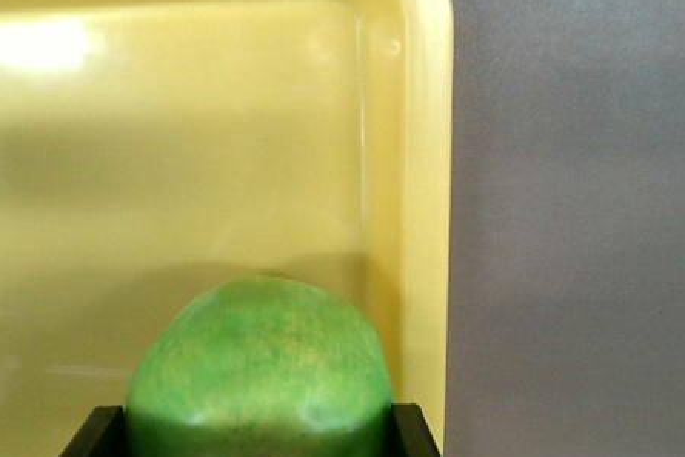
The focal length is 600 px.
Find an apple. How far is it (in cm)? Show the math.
Position in the image: (263, 423)
Edge pixels: (126, 426), (388, 426)
Apparent size = 388 - 126 = 262 px
Real size ≈ 6.3 cm
Depth = focal length * real size / apparent size = 600 * 6.3 / 262 = 14.4 cm
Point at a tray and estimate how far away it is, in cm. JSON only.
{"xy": [424, 146], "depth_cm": 16.8}
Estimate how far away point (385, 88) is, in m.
0.178
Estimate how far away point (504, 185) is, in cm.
20.2
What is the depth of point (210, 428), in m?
0.132
